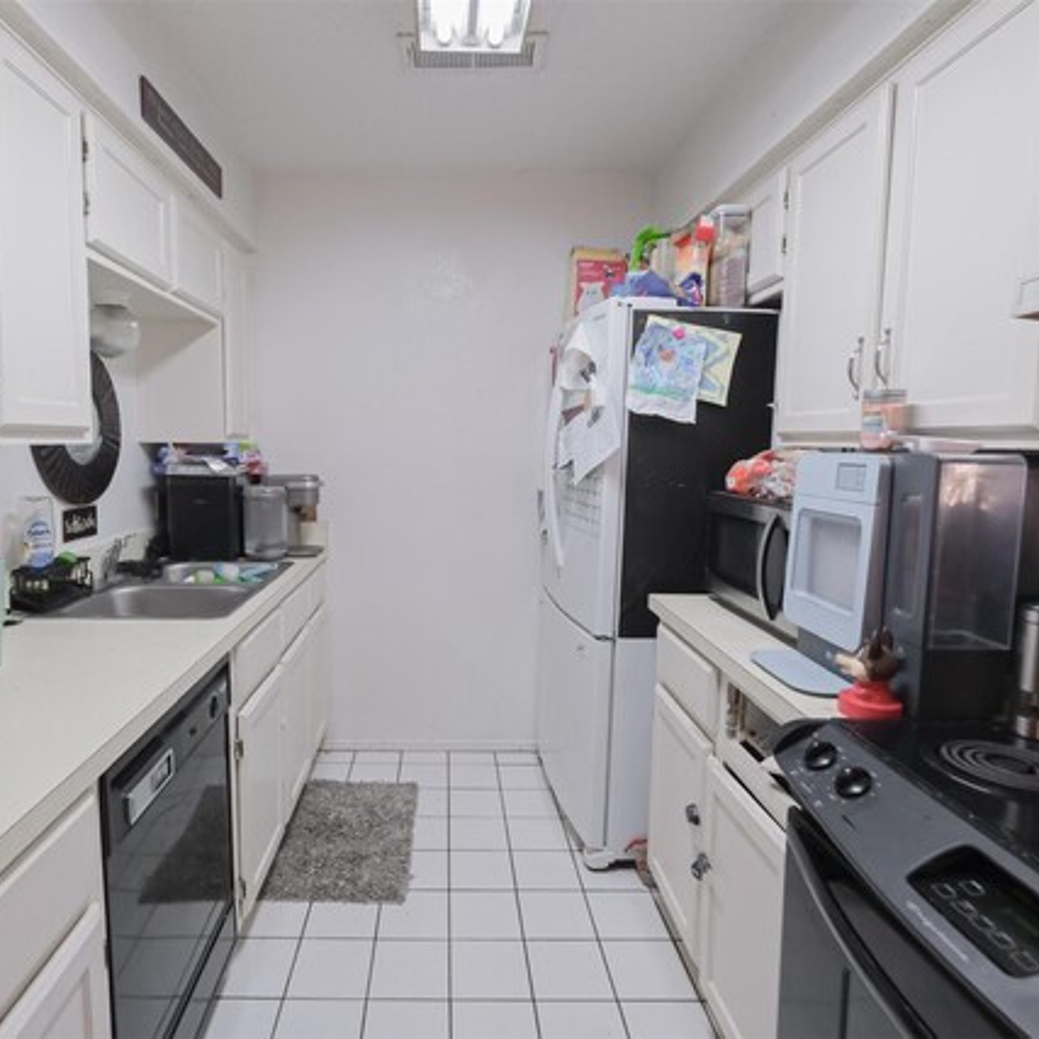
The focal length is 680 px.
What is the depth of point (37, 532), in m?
1.82
